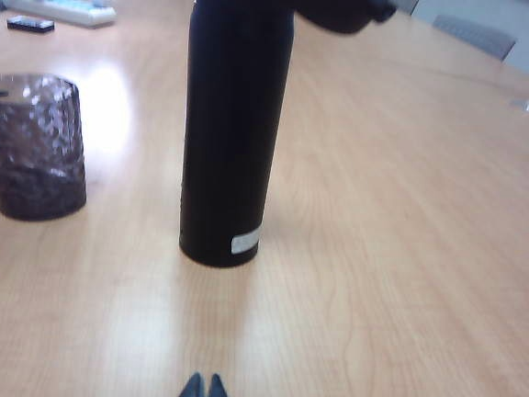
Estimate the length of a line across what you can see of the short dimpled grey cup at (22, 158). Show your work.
True size ≈ 11.9 cm
Endpoints: (16, 74), (28, 220)
Apparent size = √((28 - 16)² + (220 - 74)²) = 146 px
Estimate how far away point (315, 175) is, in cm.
46.9
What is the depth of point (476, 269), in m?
0.35
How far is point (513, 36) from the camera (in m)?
1.22
